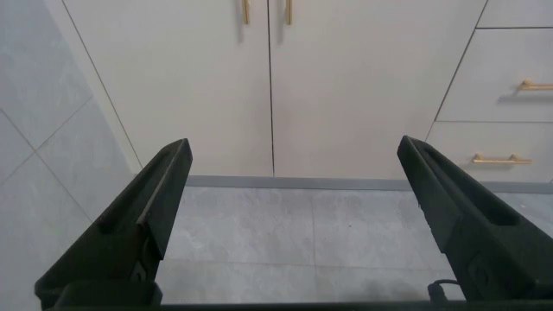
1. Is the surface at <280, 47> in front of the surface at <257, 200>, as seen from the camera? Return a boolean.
True
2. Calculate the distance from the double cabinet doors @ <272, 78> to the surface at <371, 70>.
22.1 cm.
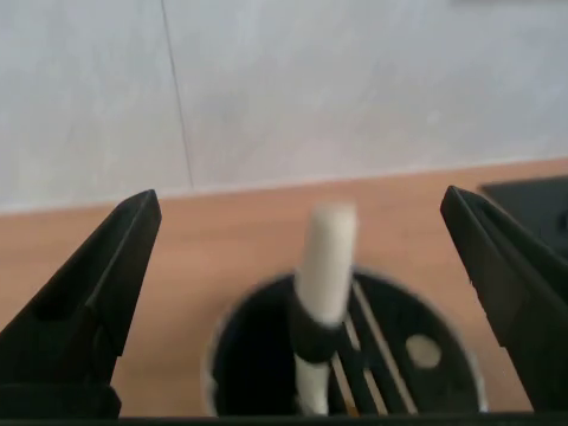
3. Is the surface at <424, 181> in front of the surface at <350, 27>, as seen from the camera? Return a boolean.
False
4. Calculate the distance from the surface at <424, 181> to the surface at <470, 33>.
25.9 cm.
